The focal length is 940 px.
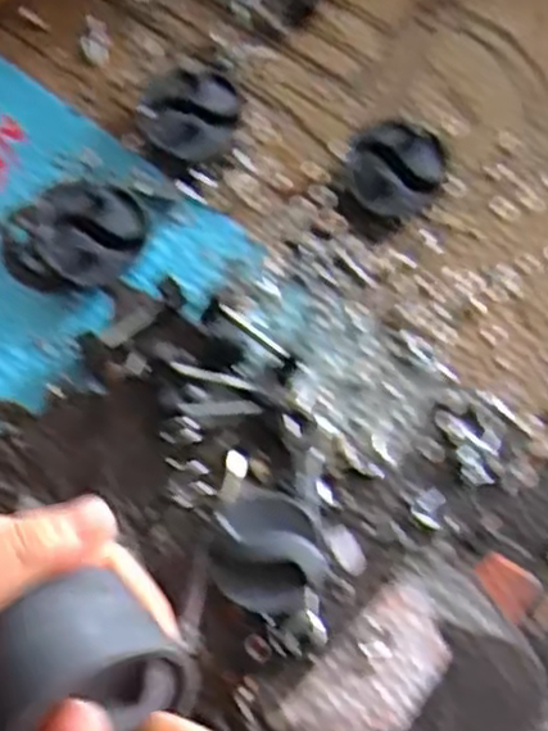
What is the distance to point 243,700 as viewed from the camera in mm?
435

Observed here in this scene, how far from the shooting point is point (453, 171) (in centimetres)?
54.3

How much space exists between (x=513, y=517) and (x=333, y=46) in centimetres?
28.7

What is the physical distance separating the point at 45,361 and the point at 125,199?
96 mm

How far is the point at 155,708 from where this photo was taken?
0.280 meters

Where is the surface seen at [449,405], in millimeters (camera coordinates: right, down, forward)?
(92, 22, 491)

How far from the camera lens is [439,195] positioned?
53.5cm

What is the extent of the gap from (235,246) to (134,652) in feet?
0.963

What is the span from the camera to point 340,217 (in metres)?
0.533

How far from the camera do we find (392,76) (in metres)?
0.563

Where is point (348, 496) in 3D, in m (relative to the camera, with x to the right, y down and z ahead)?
(0.038, 0.068, 0.471)

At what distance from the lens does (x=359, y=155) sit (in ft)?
1.745

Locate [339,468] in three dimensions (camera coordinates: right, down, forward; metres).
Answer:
(0.033, 0.054, 0.475)

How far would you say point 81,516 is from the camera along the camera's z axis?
0.289 metres

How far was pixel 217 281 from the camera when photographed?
0.506 m

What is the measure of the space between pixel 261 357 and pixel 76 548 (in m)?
0.227
